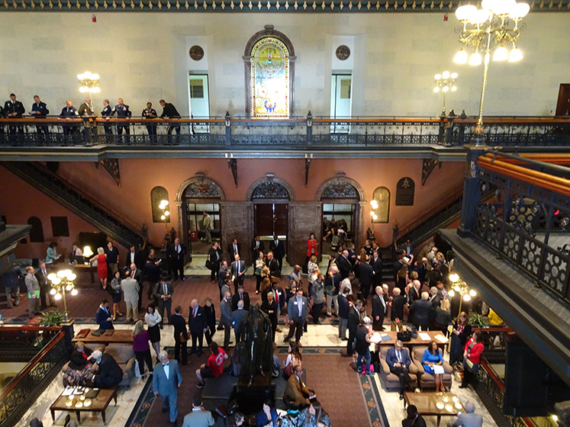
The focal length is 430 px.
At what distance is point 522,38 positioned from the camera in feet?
48.6

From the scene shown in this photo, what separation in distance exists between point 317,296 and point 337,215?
5659 millimetres

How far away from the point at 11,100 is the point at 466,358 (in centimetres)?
1538

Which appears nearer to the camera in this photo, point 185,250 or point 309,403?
point 309,403

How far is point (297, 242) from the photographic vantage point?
15751mm

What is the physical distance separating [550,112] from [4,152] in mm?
18513

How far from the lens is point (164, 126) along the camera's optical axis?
1490cm

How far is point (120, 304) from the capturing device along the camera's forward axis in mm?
12878

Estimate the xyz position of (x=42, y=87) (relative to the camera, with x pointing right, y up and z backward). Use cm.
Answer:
(-854, 444, -1503)

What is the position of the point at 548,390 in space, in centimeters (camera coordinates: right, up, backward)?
(297, -200, -484)

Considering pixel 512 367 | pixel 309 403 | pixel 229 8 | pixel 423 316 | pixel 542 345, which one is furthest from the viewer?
pixel 229 8

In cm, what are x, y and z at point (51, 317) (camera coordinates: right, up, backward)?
(-560, -250, -1024)

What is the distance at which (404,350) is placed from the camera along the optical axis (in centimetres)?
901

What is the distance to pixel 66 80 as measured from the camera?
14972mm

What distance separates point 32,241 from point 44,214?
119 cm

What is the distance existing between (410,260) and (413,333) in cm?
348

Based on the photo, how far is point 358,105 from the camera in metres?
15.5

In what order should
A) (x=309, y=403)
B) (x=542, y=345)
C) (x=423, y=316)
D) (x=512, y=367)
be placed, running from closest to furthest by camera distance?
(x=542, y=345) → (x=512, y=367) → (x=309, y=403) → (x=423, y=316)

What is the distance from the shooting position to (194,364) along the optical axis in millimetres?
9940

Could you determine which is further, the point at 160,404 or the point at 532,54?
the point at 532,54

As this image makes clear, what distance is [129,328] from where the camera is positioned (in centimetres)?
1143

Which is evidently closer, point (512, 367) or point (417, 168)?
point (512, 367)

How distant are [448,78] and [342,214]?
6.02m
